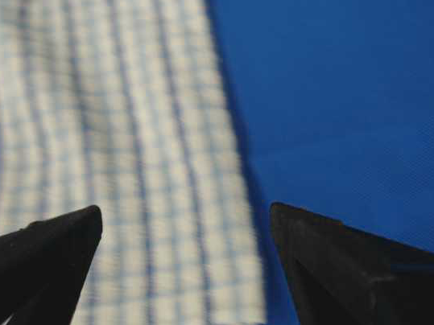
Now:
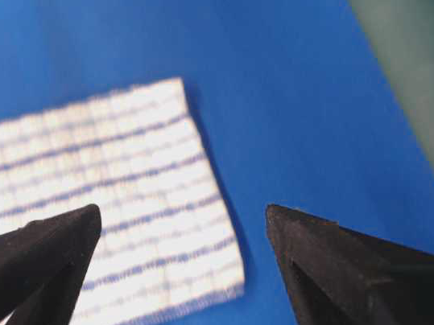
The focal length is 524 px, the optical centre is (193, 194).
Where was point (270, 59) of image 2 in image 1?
out of view
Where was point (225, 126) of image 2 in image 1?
out of view
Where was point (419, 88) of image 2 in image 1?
out of view
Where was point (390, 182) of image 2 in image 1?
out of view
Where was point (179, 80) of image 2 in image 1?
out of view
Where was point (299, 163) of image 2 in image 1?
out of view
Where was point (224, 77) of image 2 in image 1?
out of view
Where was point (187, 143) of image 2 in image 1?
out of view
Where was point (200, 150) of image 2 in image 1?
out of view
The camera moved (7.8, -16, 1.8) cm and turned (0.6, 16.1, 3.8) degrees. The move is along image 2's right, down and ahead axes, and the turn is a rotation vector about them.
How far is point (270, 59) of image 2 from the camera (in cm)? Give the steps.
In image 1: out of view, so can't triangulate
Depth by eye ≈ 34.1 cm
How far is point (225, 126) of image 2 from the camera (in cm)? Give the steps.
In image 1: out of view, so can't triangulate
Depth by eye ≈ 32.0 cm
